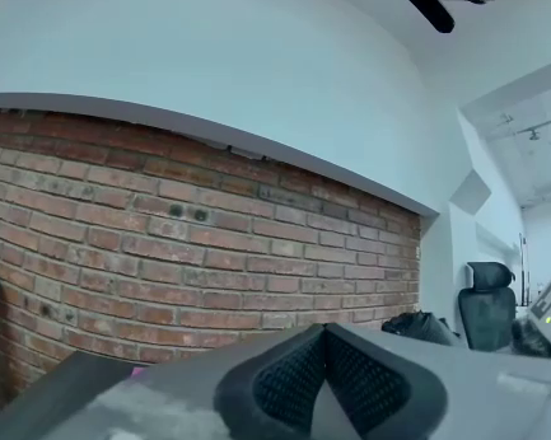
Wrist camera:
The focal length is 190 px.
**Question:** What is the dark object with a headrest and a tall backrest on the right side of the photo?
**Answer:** It is an office chair.

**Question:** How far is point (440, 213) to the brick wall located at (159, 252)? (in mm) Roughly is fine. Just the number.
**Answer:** 1168

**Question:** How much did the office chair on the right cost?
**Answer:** The photo doesn't show what the chair cost, so I can't tell.

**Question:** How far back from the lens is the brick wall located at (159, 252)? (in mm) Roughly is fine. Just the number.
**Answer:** 498

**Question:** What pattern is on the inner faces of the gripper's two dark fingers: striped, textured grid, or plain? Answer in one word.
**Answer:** Grid

